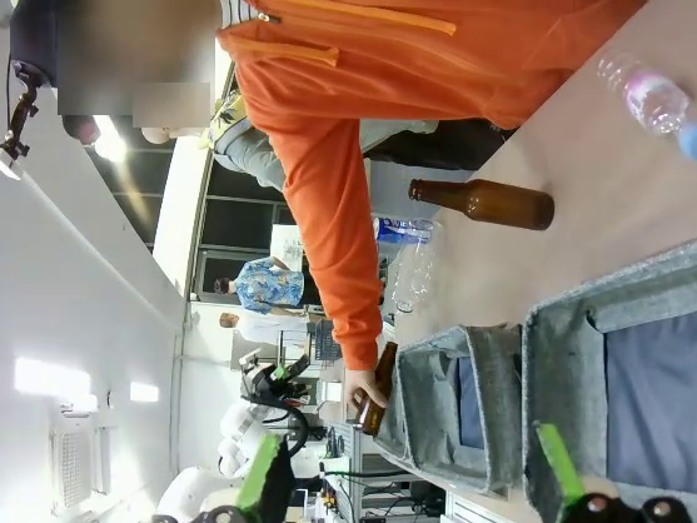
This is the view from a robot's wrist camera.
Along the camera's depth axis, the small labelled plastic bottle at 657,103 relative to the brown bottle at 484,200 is closer.
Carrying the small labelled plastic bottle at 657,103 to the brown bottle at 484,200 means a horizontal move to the left in the frame.
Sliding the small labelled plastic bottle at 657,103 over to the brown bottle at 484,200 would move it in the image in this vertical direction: down.
